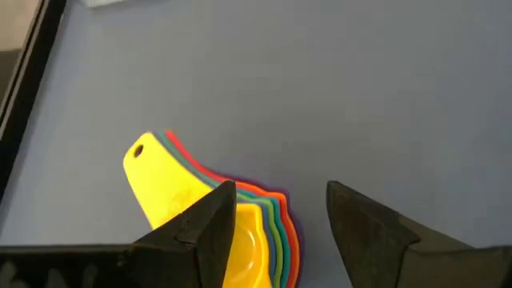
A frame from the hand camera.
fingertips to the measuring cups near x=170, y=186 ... 72 mm.
